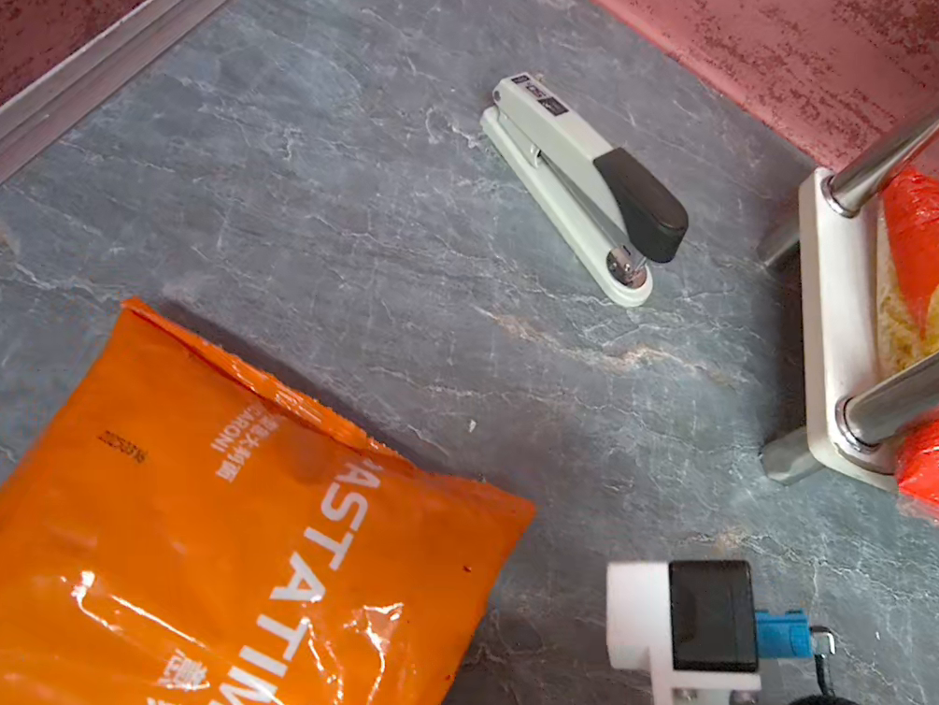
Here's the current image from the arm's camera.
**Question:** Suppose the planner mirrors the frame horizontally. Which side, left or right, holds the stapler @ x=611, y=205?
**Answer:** left

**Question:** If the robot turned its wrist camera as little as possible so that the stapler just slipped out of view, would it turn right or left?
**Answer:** left

